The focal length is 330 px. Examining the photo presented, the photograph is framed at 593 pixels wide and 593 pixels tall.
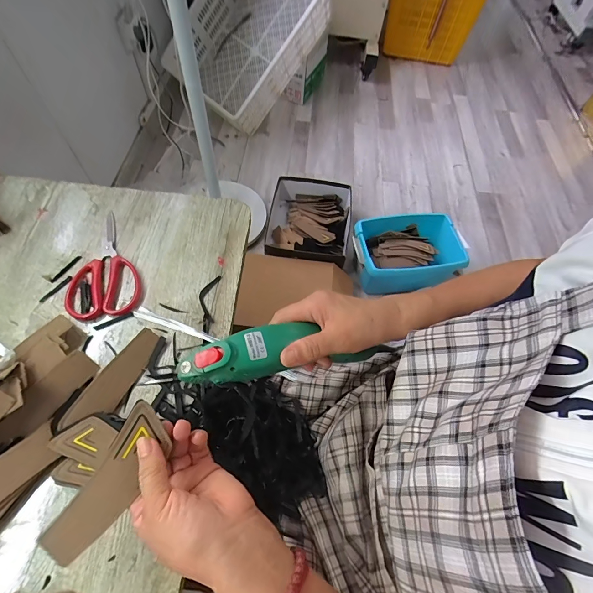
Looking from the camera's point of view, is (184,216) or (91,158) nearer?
(184,216)

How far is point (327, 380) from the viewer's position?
1.420 feet

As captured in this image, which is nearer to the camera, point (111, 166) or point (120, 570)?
point (120, 570)

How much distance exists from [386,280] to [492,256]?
0.53m

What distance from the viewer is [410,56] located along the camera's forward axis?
209.3 cm

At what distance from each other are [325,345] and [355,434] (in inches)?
4.65

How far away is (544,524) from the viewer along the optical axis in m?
0.17

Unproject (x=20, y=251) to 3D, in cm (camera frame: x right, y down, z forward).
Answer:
(-42.7, -6.9, 50.6)

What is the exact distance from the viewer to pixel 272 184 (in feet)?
4.59

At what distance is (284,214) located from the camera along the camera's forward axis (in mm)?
1303

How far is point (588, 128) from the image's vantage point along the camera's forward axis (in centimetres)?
182.2

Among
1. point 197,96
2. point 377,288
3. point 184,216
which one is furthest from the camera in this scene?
point 377,288

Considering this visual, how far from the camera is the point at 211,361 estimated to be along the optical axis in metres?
0.27

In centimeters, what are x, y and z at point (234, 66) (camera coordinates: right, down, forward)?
(-30.0, -110.6, 157.6)

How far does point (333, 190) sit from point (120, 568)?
3.934ft

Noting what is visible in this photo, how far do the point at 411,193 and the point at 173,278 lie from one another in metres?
1.20

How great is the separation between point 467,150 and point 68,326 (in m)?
1.73

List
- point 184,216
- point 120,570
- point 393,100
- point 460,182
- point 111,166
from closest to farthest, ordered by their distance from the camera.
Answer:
point 120,570 < point 184,216 < point 111,166 < point 460,182 < point 393,100

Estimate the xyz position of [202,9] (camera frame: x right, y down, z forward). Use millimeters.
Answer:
(-433, -1325, 1511)

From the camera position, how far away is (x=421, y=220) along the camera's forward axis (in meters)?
1.10

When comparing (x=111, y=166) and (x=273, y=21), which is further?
(x=273, y=21)

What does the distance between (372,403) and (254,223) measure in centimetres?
100.6

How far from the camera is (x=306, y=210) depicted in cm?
123.8
